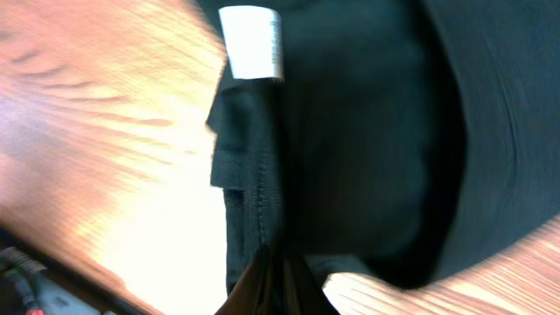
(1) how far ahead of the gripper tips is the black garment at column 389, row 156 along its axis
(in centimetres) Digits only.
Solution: 11.7
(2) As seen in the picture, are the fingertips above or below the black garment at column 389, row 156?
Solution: below
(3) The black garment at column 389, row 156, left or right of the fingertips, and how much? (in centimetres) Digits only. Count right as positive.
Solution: +8.1
